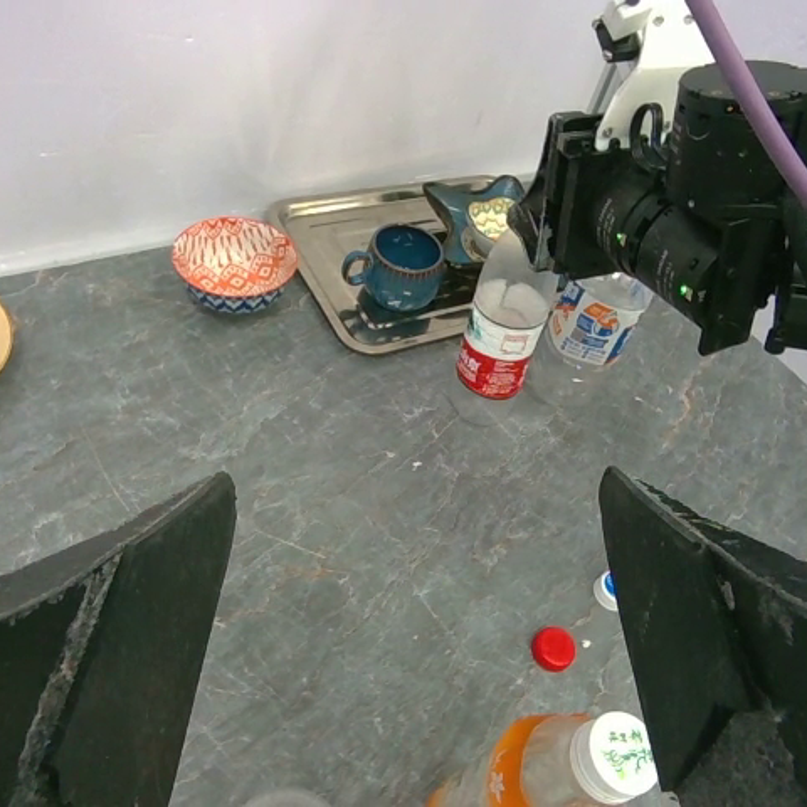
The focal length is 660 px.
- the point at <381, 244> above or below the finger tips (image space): above
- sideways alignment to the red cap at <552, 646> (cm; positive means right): +9.8
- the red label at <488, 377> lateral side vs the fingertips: right
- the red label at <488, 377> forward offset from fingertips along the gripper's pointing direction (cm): 31.6
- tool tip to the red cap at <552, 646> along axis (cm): 9.5
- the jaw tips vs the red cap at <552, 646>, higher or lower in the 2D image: higher
